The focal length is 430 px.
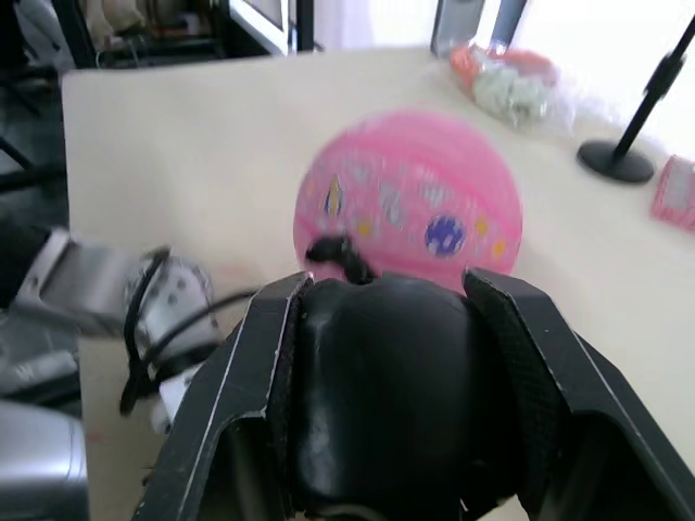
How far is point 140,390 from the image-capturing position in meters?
0.264

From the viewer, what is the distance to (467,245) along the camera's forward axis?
10.69 inches

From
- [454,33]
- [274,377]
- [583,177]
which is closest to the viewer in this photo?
[274,377]

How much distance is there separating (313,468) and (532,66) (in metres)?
0.781

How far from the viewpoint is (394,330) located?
7.2 centimetres

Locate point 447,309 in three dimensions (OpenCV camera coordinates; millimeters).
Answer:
(18, 10, 78)

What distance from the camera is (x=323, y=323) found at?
73mm

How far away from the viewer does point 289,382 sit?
0.222 ft

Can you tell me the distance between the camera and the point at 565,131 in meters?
0.655

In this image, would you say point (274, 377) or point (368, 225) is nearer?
point (274, 377)

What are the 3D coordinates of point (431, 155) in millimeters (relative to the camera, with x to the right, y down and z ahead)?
(52, -67, 277)

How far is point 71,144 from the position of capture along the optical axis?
0.538m

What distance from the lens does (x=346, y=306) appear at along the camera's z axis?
75mm

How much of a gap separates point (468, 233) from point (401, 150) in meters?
0.070

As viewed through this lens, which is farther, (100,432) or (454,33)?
(454,33)

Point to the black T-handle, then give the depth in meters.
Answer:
[380,380], 0.067 meters

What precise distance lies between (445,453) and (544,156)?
2.051ft

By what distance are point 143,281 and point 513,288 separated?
0.252m
